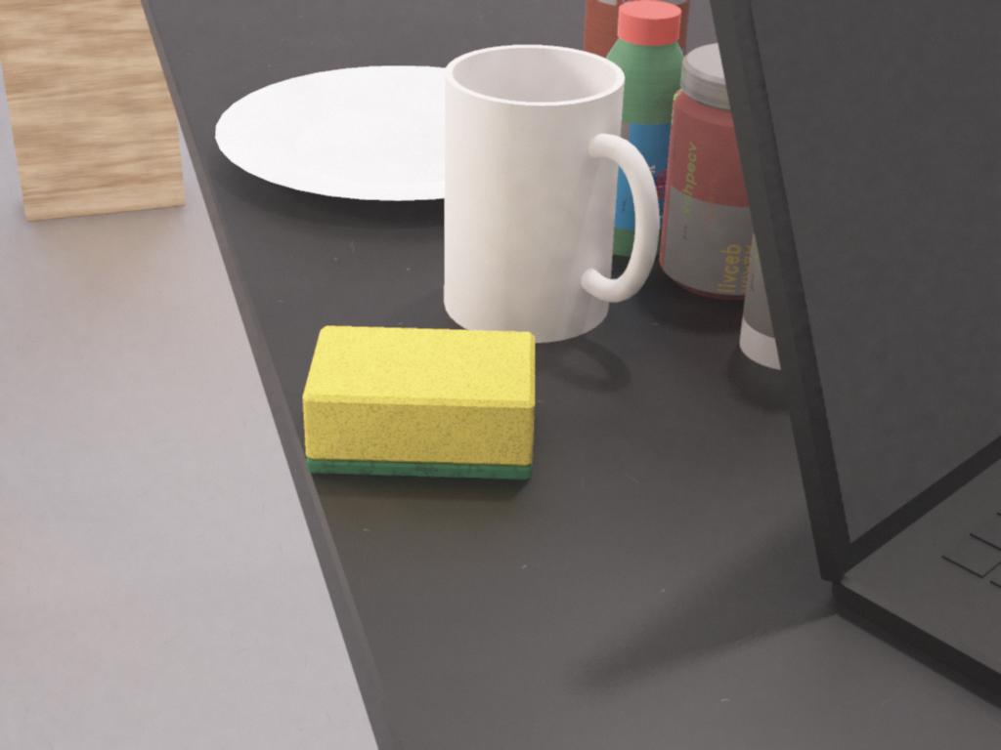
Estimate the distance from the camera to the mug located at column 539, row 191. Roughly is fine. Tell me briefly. Estimated at 24 inches.
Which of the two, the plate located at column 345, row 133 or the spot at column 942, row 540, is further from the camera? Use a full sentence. The farther one is the plate located at column 345, row 133.
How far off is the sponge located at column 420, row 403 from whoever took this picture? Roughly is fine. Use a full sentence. The camera is 22 inches from the sponge located at column 420, row 403.
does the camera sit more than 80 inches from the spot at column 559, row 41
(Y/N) N
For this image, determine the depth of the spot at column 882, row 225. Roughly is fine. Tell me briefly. That's 20 inches.
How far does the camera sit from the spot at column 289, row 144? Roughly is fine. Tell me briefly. I'd estimate 33 inches.
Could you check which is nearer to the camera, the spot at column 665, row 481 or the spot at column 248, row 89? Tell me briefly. Going with the spot at column 665, row 481.
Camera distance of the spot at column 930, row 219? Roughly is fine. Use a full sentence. The camera is 21 inches from the spot at column 930, row 219.
